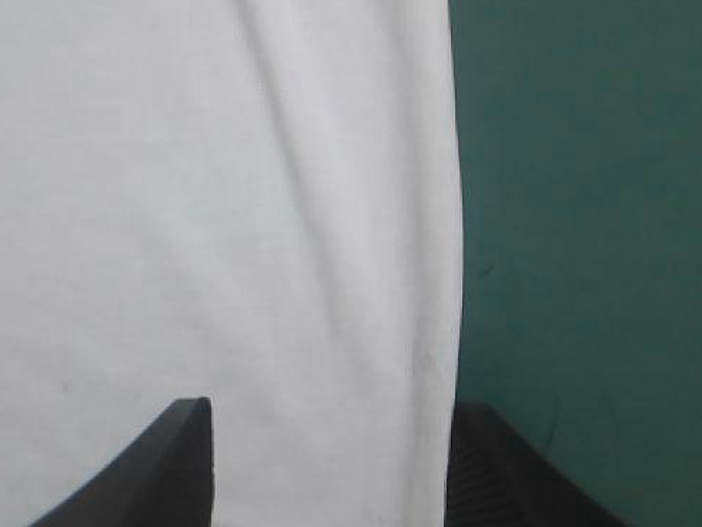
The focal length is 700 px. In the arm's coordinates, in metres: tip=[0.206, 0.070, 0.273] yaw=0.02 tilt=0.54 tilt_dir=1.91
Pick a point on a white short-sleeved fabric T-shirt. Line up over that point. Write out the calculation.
White short-sleeved fabric T-shirt: at (163, 176)
Where the gripper would land: (402, 405)
Gap right in the image ≈ -0.115 m
Gap up in the image ≈ 0.104 m
Image right, in the arm's axes = (cos(yaw), sin(yaw)) = (cos(0.02), sin(0.02)) = (1.000, 0.020)
Image up, in the arm's axes = (-sin(yaw), cos(yaw)) = (-0.020, 1.000)
Move = gap right × image right + gap up × image up = -0.115 × (1.000, 0.020) + 0.104 × (-0.020, 1.000) = (-0.117, 0.102) m
New position = tip + move = (0.206, 0.070) + (-0.117, 0.102) = (0.089, 0.172) m
Distance to move = √((-0.117)² + 0.102²) = 0.155 m
Already lined up (within 0.02 m)? 0.155 ≥ 0.02, so no
